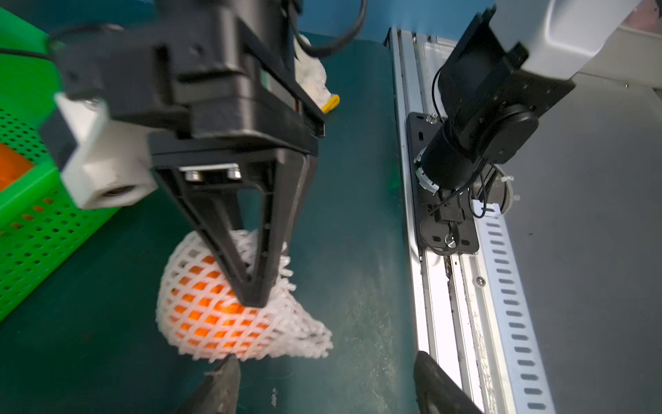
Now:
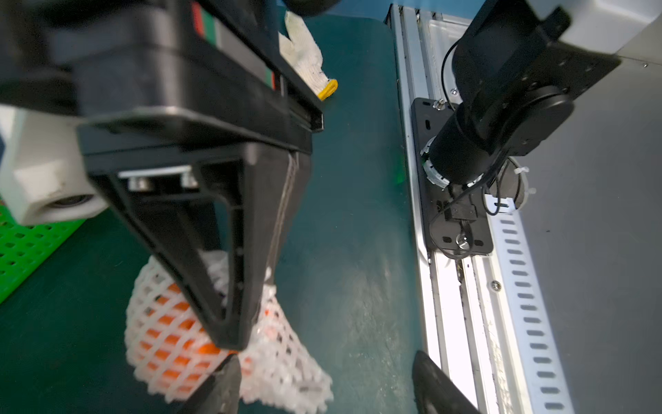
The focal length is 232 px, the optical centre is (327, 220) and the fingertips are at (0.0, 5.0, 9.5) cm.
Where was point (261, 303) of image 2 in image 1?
[278, 269]
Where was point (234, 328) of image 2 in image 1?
[258, 288]
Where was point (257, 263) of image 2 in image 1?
[278, 236]
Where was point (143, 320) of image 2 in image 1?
[179, 288]
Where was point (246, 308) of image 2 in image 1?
[268, 272]
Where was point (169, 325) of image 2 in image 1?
[203, 289]
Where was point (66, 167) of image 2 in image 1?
[119, 163]
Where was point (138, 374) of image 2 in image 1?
[169, 333]
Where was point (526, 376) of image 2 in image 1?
[507, 363]
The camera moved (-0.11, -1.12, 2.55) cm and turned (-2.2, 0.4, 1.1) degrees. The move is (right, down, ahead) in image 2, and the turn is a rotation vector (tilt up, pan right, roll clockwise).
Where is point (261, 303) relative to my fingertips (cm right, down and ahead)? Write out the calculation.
Same point in image 1: (278, 269)
Lens distortion: small
Without the rotation = (278, 269) rotated by (2.2, -0.4, -1.1) degrees = (278, 261)
Shift in y = 261 − 303 = -42 px
Pixels from centre = 261 − 220 = 41 px
Depth = (focal length × move down − pixels from centre × move ahead) ÷ shift = (232 × (-1.12) − 41 × 2.55) ÷ (-42) = (-259.84 − 104.55) ÷ (-42) = -364.39 ÷ (-42) = 8.7 cm
Right of the camera ≈ -2.5 cm
Down from the camera ≈ 2.9 cm
From the fingertips = (right, down, depth) − fingertips = (-2.5, 2.9, 8.7) − (0.0, 5.0, 9.5) = (-2.5, -2.1, -0.8) cm
If I closed now, would that point be between the fingertips? no
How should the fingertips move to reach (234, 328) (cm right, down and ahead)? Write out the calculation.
Same point in image 1: (258, 288)
Lens distortion: small
Without the rotation = (258, 288) rotated by (2.2, -0.4, -1.1) degrees = (258, 280)
Shift in y = 280 − 328 = -48 px
Pixels from centre = 280 − 220 = 60 px
Depth = (focal length × move down − pixels from centre × move ahead) ÷ shift = (232 × (-1.12) − 60 × 2.55) ÷ (-48) = (-259.84 − 153) ÷ (-48) = -412.84 ÷ (-48) = 8.6 cm
Right of the camera ≈ -3.4 cm
Down from the camera ≈ 3.7 cm
From the fingertips = (right, down, depth) − fingertips = (-3.4, 3.7, 8.6) − (0.0, 5.0, 9.5) = (-3.4, -1.3, -0.9) cm
If I closed now, would that point be between the fingertips? maybe
